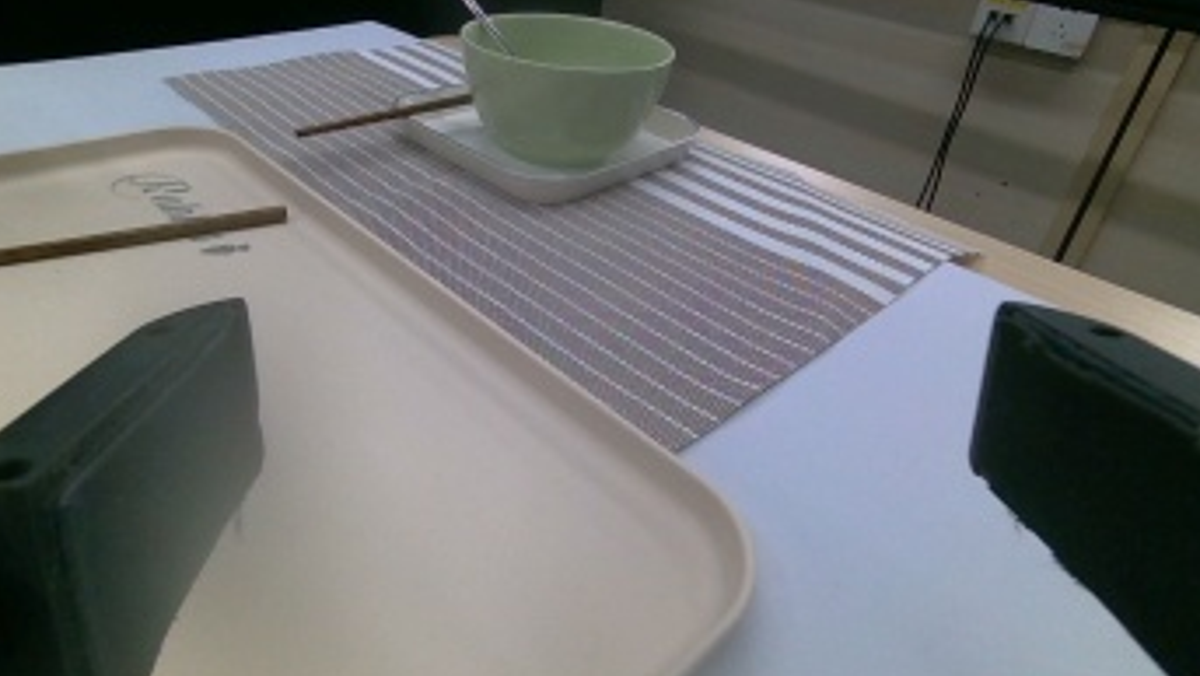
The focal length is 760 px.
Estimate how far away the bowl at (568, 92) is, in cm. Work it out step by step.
Real span ~ 10.5 cm
Edge pixels: (470, 91), (662, 91)
Span in the image = 662 - 470 = 192 px
Distance from the camera = focal length * real span / span in the image = 760 * 10.5 / 192 = 41.6 cm
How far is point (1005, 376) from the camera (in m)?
0.084
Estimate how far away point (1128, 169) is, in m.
1.224
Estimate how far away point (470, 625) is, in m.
0.188
